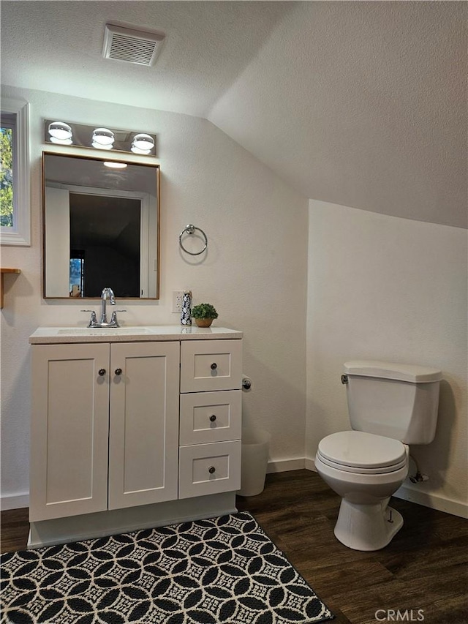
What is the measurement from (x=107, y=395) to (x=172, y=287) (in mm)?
843

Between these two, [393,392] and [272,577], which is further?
[393,392]

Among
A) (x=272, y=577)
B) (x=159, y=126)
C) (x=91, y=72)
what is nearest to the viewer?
(x=272, y=577)

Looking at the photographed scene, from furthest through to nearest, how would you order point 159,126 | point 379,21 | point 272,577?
1. point 159,126
2. point 272,577
3. point 379,21

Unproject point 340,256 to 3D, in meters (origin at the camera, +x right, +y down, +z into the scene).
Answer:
(0.67, -0.35, 2.78)

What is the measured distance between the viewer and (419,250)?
2.40 m

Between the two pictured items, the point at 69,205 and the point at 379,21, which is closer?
the point at 379,21

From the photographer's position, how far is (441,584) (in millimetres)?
1714

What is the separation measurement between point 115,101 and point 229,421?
1.88 m

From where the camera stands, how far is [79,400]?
6.54ft

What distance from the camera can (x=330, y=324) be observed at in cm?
284

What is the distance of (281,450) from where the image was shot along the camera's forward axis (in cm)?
292

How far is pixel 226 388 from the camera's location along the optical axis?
2266 mm

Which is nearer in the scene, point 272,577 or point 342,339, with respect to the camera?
point 272,577

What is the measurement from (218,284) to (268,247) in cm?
42

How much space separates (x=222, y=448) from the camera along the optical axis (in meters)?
2.26

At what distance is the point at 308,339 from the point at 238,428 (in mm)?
934

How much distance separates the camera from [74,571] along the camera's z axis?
70.0 inches

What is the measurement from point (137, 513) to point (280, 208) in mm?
1968

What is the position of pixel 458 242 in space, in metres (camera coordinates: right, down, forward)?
(1.14, -0.35, 2.25)

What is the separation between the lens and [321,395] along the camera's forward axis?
2.89 metres

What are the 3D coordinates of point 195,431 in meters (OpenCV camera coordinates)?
(-0.19, 0.60, 2.21)

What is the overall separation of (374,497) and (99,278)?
1782 millimetres
